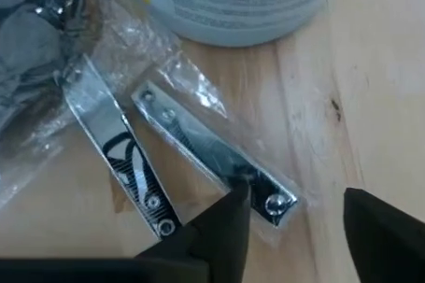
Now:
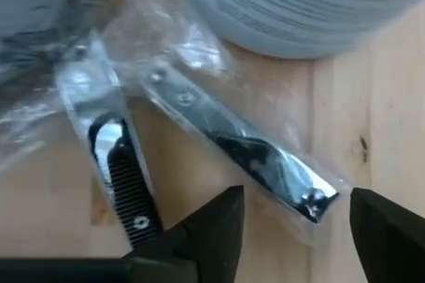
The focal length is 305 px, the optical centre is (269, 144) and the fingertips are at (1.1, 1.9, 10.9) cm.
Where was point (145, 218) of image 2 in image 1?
[155, 198]
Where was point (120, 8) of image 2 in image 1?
[101, 33]
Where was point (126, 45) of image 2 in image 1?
[110, 61]
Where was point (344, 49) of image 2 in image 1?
[298, 24]
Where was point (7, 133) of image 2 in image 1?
[36, 146]
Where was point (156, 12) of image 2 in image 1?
[128, 30]
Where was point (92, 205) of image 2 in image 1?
[112, 197]
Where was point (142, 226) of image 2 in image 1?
[154, 205]
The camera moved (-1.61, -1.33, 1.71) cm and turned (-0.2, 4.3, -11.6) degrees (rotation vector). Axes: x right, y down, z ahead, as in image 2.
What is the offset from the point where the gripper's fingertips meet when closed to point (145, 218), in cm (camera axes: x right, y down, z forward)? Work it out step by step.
In image 1: (155, 198)
Lens distortion: small
Without the rotation = (155, 198) rotated by (0.2, -4.3, 11.6) degrees = (119, 172)
Disparity in y = 172 - 218 = -46 px
Pixels from centre = 172 - 144 = 28 px
Depth = (focal length * move down - pixels from centre * move ahead) / disparity = (305 * (-1.33) - 28 * 1.71) / (-46) = (-405.65 - 47.88) / (-46) = -453.53 / (-46) = 9.9 cm
Right of the camera = (x - centre x) * depth / focal length = (145 - 269) * 9.9 / 305 = -4.0 cm
Down from the camera = (y - centre y) * depth / focal length = (218 - 144) * 9.9 / 305 = 2.4 cm
Offset = (right, down, depth) - fingertips = (-4.0, 2.4, 9.9) - (1.1, 1.9, 10.9) = (-5.1, 0.5, -1.0) cm
Between the fingers? no
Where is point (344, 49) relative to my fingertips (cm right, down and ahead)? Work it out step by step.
In image 1: (298, 24)
Lens distortion: small
Without the rotation = (298, 24) rotated by (0.2, -4.3, 11.6) degrees = (299, 30)
Disparity in x = 299 - 344 = -45 px
Pixels from centre = 299 - 269 = 30 px
Depth = (focal length * move right - pixels from centre * move ahead) / disparity = (305 * (-1.61) - 30 * 1.71) / (-45) = (-491.05 - 51.3) / (-45) = -542.35 / (-45) = 12.1 cm
Right of the camera = (x - centre x) * depth / focal length = (344 - 269) * 12.1 / 305 = 3.0 cm
Down from the camera = (y - centre y) * depth / focal length = (49 - 144) * 12.1 / 305 = -3.8 cm
Offset = (right, down, depth) - fingertips = (3.0, -3.8, 12.1) - (1.1, 1.9, 10.9) = (1.9, -5.7, 1.2) cm
Between the fingers? no
